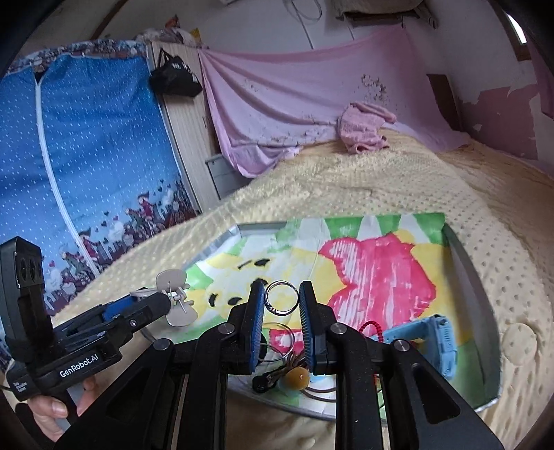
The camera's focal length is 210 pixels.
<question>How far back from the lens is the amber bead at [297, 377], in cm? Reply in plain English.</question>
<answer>From the viewpoint of this photo, the amber bead at [297, 377] is 12.1 cm away.</answer>
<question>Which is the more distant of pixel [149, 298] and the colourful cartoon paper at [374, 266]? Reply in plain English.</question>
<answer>Of pixel [149, 298] and the colourful cartoon paper at [374, 266], the more distant from the viewpoint is the colourful cartoon paper at [374, 266].</answer>
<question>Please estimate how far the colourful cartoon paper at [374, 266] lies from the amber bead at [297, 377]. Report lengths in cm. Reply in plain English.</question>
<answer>The segment joining the colourful cartoon paper at [374, 266] and the amber bead at [297, 377] has a length of 16.6 cm.</answer>
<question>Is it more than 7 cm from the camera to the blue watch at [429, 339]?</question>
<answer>yes</answer>
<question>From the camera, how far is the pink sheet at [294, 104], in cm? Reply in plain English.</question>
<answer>The camera is separated from the pink sheet at [294, 104] by 127.9 cm.</answer>
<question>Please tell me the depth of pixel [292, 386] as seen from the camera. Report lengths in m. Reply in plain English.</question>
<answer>Relative to the camera, pixel [292, 386] sits at a depth of 0.118 m.</answer>
